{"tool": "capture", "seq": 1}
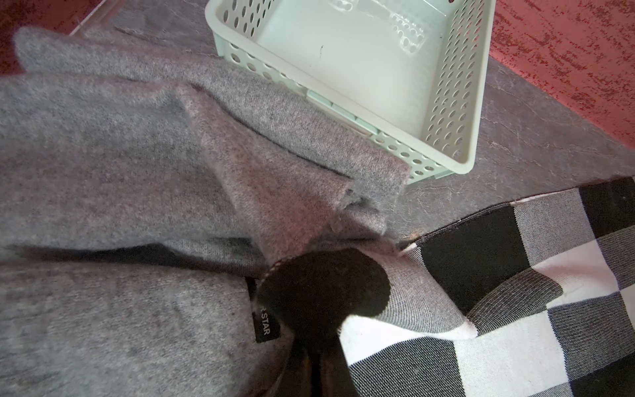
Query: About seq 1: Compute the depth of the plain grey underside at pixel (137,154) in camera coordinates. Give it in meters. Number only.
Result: 0.175
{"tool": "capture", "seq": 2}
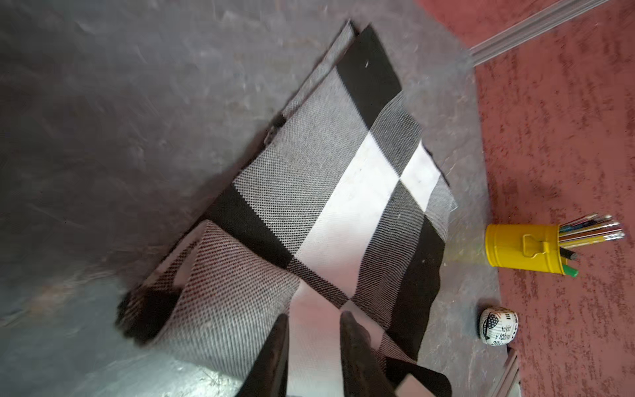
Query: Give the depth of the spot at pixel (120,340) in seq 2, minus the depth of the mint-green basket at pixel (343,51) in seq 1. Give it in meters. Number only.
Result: -0.170
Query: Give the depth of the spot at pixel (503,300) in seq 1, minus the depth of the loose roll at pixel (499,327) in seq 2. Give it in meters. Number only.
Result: -0.148
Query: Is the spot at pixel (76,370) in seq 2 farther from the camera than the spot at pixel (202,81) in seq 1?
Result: no
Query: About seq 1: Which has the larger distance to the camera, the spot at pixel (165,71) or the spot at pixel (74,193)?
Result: spot at pixel (165,71)
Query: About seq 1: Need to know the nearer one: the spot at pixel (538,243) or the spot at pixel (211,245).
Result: spot at pixel (211,245)
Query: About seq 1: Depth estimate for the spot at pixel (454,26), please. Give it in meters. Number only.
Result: 0.336
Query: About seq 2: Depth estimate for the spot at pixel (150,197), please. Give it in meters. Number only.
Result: 0.141
